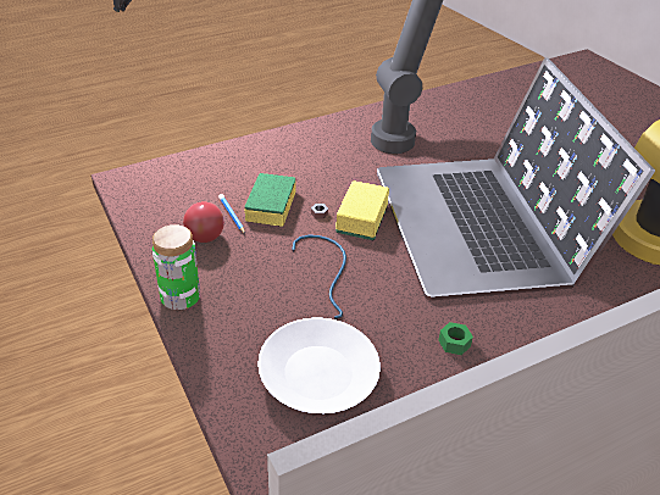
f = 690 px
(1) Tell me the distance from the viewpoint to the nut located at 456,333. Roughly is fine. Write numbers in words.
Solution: thirty-nine inches
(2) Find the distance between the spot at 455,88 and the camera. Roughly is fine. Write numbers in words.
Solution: sixty-one inches
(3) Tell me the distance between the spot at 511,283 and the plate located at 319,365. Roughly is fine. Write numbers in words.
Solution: thirteen inches
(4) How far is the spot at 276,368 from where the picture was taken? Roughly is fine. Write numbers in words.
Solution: thirty-six inches
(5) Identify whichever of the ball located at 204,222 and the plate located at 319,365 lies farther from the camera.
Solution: the ball
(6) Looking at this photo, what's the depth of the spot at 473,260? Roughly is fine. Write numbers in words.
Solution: forty-three inches
